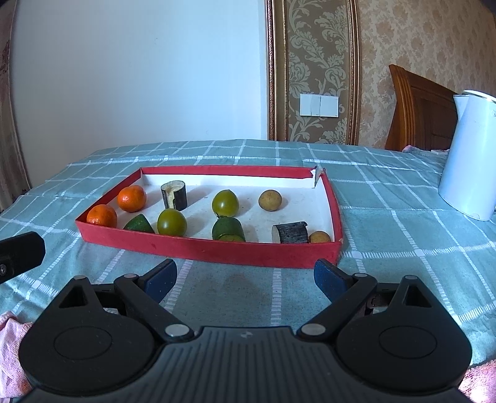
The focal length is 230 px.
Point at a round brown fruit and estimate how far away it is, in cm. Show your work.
Position in the image: (271, 199)
Edge pixels: (261, 194), (279, 206)
Apparent span = √((279 - 261)² + (206 - 194)²) = 22 px
Physical span ≈ 2.9 cm
Distance from the camera = focal length × physical span / apparent span = 230 × 2.9 / 22 = 30.3 cm
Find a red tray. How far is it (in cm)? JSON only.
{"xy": [250, 254], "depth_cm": 20.9}
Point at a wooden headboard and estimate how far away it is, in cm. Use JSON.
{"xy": [424, 119], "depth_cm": 83.9}
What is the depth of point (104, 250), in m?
0.241
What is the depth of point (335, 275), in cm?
10.1
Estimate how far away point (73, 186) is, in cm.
41.6
